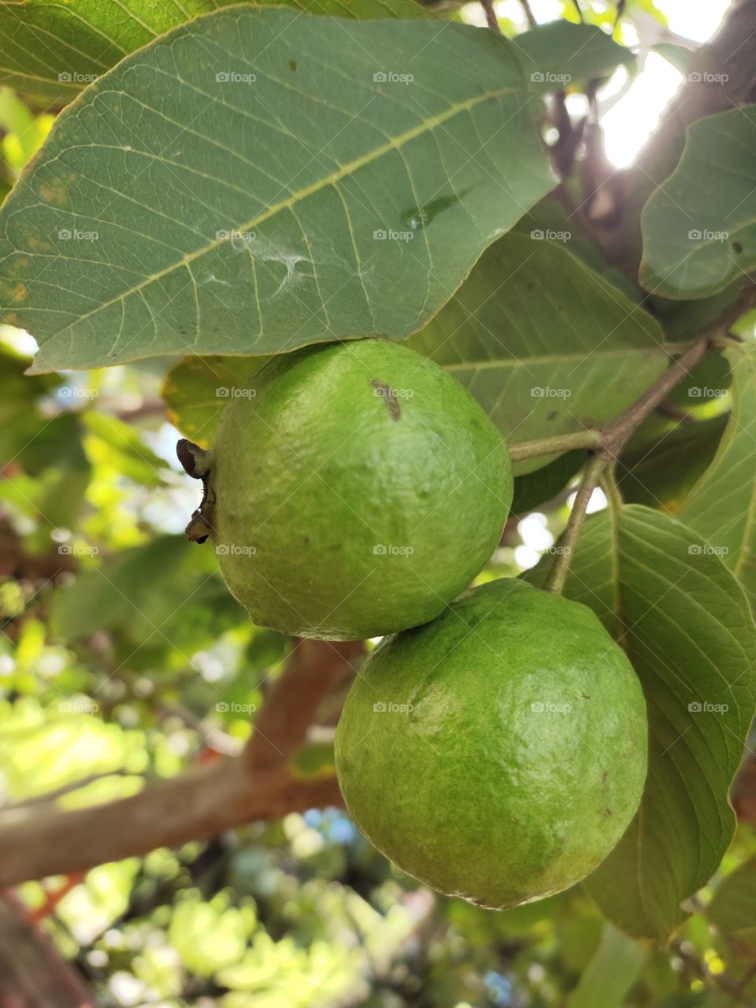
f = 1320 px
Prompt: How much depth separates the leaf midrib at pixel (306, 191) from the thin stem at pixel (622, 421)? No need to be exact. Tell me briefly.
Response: My estimate is 0.04 meters.

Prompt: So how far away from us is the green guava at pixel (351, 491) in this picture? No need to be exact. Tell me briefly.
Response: About 0.24 meters from the camera.

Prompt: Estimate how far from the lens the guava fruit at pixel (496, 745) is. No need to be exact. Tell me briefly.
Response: 0.25 meters or so.

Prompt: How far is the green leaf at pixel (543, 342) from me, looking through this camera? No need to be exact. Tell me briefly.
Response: Looks like 0.32 meters.

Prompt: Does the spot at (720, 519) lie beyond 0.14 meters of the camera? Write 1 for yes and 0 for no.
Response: 1

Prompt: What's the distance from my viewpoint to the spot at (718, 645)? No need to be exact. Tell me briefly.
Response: 0.28 meters.

